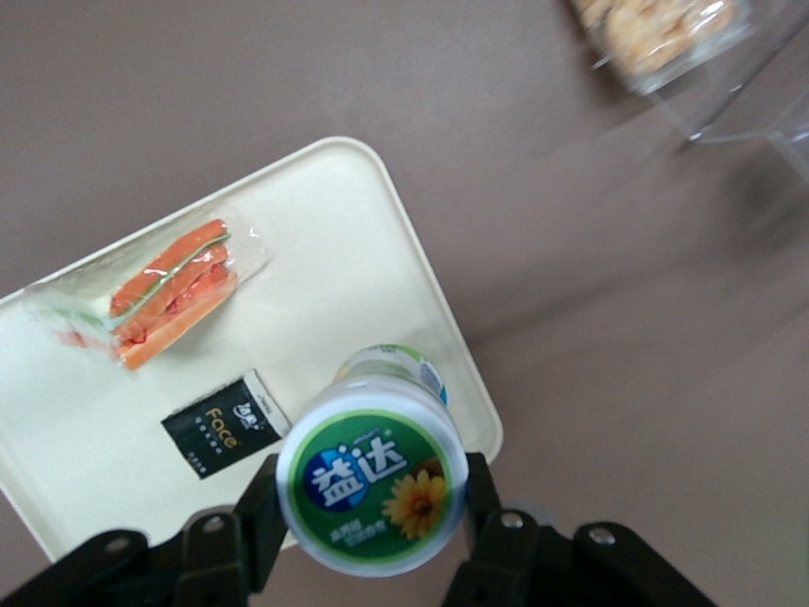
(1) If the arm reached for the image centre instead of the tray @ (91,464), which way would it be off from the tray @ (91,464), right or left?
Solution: right
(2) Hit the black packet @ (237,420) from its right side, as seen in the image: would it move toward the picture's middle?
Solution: no
